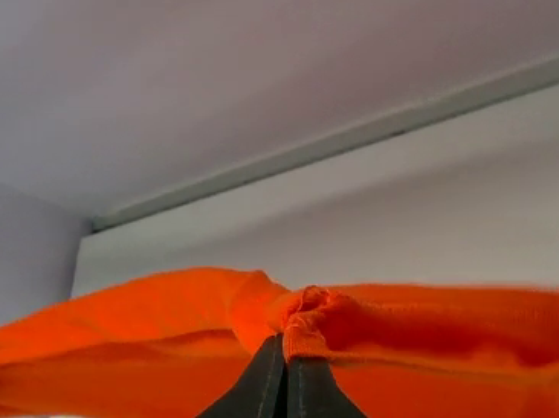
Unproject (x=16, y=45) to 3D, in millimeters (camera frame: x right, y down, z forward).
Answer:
(-267, -165, 645)

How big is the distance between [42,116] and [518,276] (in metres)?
0.586

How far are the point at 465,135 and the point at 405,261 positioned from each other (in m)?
0.137

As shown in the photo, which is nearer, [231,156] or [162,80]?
[162,80]

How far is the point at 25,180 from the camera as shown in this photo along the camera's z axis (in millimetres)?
928

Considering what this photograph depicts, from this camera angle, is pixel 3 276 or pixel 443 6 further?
pixel 3 276

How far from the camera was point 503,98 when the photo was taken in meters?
0.579

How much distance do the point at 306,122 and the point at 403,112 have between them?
0.118m

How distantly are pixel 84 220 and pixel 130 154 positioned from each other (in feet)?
0.817

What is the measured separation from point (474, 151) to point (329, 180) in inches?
6.79

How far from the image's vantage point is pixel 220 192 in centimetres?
81.2

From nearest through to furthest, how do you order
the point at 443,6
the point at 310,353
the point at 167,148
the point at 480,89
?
the point at 310,353, the point at 443,6, the point at 480,89, the point at 167,148

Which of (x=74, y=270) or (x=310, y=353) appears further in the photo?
(x=74, y=270)

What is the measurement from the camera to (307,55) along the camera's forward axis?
23.96 inches

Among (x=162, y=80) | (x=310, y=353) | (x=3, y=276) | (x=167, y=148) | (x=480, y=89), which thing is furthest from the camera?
(x=3, y=276)

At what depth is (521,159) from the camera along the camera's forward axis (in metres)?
0.537

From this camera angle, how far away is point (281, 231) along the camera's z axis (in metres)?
0.705

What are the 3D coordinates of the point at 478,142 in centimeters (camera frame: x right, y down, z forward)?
(19.0, -6.3, 57.3)

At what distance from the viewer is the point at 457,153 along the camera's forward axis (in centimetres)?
58.5

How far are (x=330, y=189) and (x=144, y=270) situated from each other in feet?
1.062

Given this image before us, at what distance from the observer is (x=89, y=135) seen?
0.792 metres

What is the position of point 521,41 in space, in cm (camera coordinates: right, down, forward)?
(22.1, -15.2, 55.4)

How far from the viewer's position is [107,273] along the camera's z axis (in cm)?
91.6
